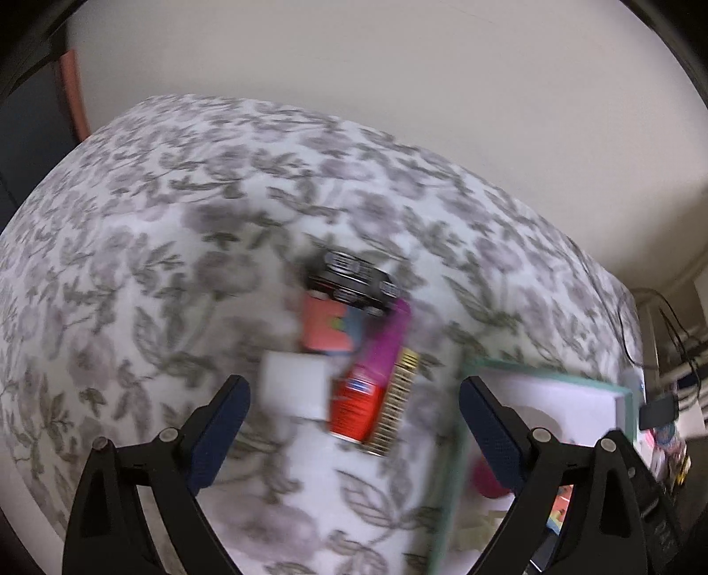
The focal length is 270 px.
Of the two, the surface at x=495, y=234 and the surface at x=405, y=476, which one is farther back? The surface at x=495, y=234
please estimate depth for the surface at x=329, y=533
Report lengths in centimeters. 14.1 cm
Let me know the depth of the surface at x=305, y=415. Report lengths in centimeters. 15.7 cm
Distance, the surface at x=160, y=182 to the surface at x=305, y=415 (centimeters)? 33.1 cm
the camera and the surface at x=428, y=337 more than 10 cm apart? Yes
